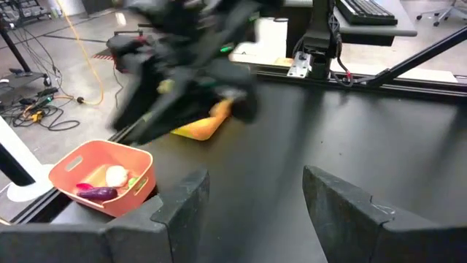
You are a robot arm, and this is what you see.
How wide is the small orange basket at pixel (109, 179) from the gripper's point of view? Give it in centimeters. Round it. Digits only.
11

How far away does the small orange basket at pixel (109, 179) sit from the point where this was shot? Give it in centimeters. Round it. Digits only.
40

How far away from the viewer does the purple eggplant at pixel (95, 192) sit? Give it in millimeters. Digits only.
362

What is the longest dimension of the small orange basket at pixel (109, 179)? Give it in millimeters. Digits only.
160

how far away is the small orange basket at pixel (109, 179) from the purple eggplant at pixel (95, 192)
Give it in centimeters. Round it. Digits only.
4

